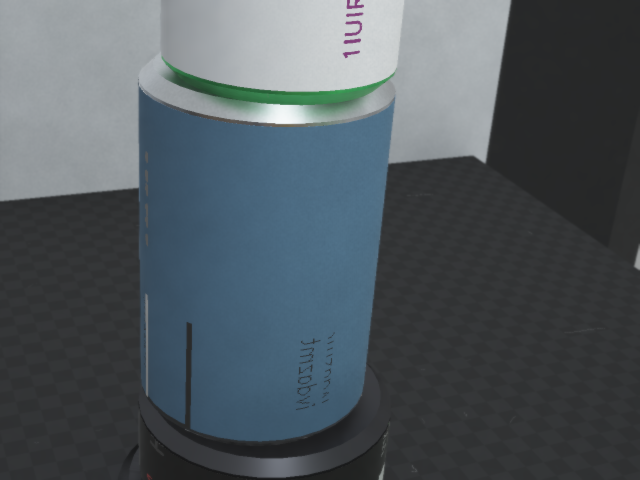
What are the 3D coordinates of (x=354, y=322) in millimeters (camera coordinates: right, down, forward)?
(10, 25, 298)

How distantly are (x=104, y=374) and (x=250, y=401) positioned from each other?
181 millimetres

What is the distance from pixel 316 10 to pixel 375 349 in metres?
0.273

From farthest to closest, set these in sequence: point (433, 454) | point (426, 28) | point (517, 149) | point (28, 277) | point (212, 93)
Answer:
1. point (517, 149)
2. point (426, 28)
3. point (28, 277)
4. point (433, 454)
5. point (212, 93)

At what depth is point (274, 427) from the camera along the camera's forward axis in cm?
29.7

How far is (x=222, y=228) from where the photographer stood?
0.881 ft

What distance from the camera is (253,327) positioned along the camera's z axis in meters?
0.281

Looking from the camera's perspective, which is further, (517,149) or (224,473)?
(517,149)

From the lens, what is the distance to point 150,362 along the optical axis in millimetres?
306

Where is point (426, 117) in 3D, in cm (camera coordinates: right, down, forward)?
(7.7, -8.8, 71.3)

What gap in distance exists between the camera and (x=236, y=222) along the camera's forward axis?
10.51 inches

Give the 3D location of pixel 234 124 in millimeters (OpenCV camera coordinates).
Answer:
(-22, -30, 255)

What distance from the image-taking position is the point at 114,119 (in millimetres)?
619

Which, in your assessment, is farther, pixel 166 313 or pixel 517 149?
pixel 517 149

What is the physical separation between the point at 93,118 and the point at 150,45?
5.7cm

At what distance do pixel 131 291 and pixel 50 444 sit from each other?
131 millimetres

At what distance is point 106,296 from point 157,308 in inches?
9.18

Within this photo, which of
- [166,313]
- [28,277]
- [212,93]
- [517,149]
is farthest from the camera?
[517,149]

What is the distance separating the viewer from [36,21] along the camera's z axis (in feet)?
1.885

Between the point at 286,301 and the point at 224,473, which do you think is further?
the point at 224,473

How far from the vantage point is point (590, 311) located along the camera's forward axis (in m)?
0.541

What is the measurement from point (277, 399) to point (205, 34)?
109 millimetres

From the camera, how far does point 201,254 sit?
27.4cm
